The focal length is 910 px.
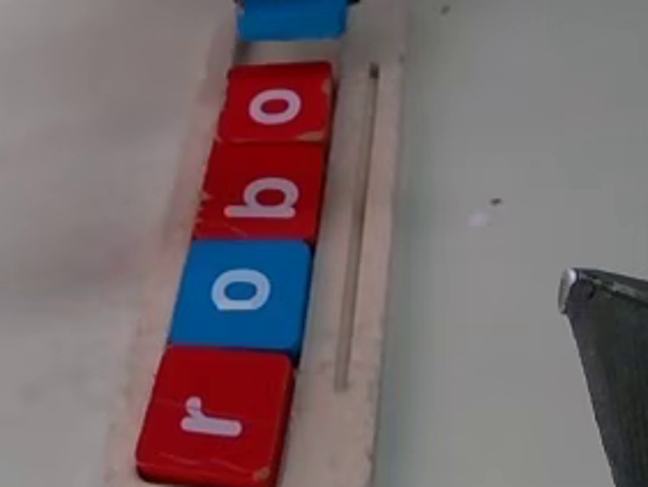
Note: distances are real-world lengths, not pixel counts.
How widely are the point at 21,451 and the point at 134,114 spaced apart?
11.0cm

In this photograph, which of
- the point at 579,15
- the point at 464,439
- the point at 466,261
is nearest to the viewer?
the point at 464,439

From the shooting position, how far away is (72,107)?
27.3cm

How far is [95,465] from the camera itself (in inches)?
7.87

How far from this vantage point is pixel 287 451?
19.7 centimetres

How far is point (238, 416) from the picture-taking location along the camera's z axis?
0.648 ft

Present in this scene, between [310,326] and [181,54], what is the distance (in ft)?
0.366

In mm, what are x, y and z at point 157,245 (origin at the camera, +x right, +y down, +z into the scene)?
(-44, 1, 237)

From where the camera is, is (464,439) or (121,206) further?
(121,206)

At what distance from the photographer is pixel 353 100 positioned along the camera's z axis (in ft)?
0.846

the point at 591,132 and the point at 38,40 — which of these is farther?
the point at 38,40

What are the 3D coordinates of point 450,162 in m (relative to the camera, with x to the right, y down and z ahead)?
(0.032, -0.021, 0.245)

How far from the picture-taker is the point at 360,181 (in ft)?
0.787

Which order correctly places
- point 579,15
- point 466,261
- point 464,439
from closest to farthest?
1. point 464,439
2. point 466,261
3. point 579,15

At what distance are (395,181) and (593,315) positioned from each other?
14.2 cm

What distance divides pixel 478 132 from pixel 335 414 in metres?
0.092

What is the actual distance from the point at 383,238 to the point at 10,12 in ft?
0.545

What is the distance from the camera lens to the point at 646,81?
10.08 inches

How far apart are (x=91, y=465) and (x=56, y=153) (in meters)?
0.102

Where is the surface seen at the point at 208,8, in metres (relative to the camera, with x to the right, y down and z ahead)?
(-0.038, -0.077, 0.292)

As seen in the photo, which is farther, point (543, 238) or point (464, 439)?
point (543, 238)

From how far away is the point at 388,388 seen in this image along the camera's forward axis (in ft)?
0.678

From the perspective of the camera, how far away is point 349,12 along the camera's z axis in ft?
0.918
